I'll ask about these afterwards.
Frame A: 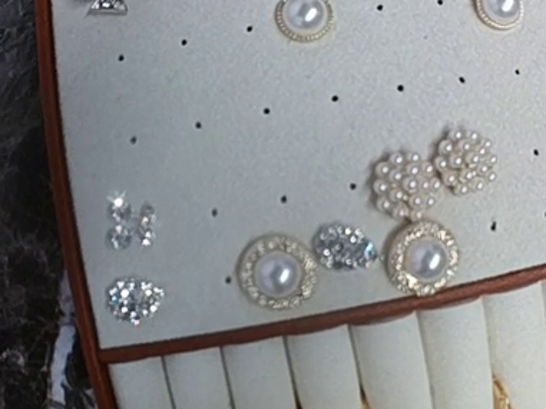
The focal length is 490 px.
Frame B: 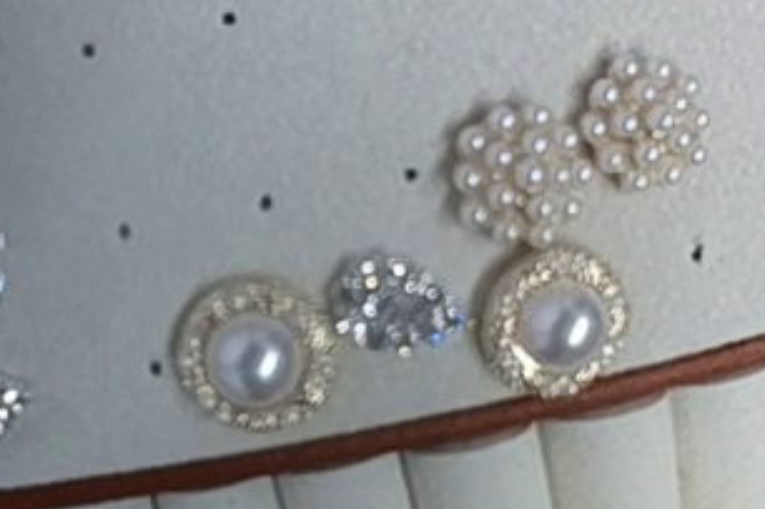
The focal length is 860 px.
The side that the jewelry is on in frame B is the right.
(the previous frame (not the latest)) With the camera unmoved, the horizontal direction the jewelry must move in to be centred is left.
